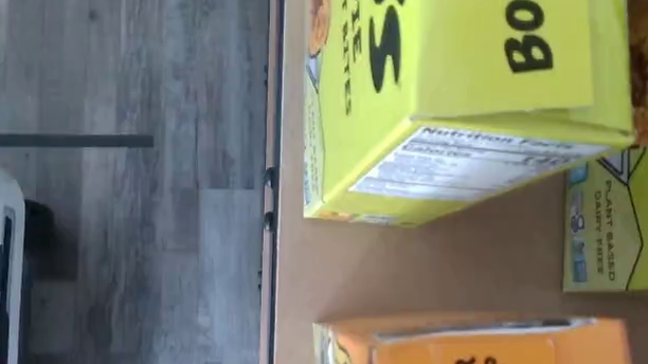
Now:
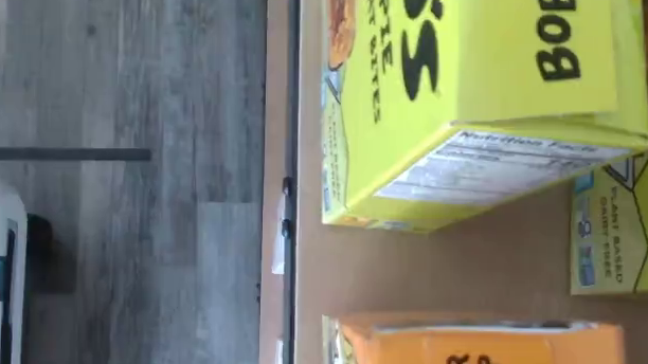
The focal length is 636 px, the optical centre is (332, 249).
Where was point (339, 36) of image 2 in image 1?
[317, 21]
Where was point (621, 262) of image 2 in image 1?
[613, 260]
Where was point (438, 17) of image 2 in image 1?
[401, 3]
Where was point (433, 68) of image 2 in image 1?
[396, 58]
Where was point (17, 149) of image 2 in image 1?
[18, 135]
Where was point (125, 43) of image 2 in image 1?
[126, 27]
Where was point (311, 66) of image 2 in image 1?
[295, 51]
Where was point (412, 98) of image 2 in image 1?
[378, 90]
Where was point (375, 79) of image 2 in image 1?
[347, 68]
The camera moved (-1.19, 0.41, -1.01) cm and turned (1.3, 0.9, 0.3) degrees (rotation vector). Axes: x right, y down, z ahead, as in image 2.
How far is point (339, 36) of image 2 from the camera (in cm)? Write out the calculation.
In image 1: (317, 21)
Lens distortion: small
Corrected for the turn = (317, 21) rotated by (-1.3, -0.9, -0.3) degrees = (306, 37)
Shift in x = 306 - 339 = -33 px
Pixels from centre = 306 - 332 = -26 px
Depth = (focal length · move right - pixels from centre · move ahead) / shift = (636 · (-1.19) - (-26) · (-1.01)) / (-33) = (-756.84 - 26.26) / (-33) = -783.1 / (-33) = 23.7 cm
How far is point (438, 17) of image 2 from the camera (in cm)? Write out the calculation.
In image 1: (401, 3)
Lens distortion: small
Corrected for the turn = (401, 3) rotated by (-1.3, -0.9, -0.3) degrees = (389, 19)
Shift in x = 389 - 438 = -49 px
Pixels from centre = 389 - 332 = 57 px
Depth = (focal length · move right - pixels from centre · move ahead) / shift = (636 · (-1.19) - 57 · (-1.01)) / (-49) = (-756.84 - (-57.57)) / (-49) = -699.27 / (-49) = 14.3 cm
